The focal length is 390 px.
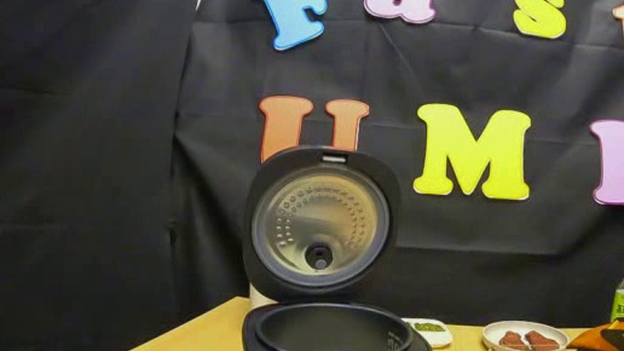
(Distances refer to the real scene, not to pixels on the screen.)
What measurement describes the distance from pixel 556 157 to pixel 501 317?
546 millimetres

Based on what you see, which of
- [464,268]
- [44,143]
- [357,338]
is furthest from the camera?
[464,268]

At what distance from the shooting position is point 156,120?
1067mm

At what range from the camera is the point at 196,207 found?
1.110 meters

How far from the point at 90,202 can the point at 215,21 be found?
29.19 inches

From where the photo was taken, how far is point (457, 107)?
100.7 cm

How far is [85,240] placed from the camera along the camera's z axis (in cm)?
86.5

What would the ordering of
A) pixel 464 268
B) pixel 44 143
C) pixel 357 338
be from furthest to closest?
pixel 464 268, pixel 44 143, pixel 357 338

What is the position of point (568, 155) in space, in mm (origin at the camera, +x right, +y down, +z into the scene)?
(717, -82, 916)

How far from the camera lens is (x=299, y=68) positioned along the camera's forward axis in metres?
1.109

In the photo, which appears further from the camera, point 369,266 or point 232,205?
point 232,205

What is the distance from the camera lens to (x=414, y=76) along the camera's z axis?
1.041 m

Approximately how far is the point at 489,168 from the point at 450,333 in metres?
0.512

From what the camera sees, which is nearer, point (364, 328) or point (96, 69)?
point (364, 328)

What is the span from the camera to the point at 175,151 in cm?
113.2

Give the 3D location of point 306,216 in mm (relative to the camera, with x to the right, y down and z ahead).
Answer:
(-8, 64, 542)

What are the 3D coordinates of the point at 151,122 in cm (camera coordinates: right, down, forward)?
(-47.0, -18.0, 105.3)

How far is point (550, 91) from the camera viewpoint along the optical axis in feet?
3.133

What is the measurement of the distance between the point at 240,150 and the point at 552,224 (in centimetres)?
91.6

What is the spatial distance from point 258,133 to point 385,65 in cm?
42.4

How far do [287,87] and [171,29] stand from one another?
17.27 inches

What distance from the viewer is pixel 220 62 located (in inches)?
44.96

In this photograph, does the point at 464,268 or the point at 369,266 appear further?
the point at 464,268
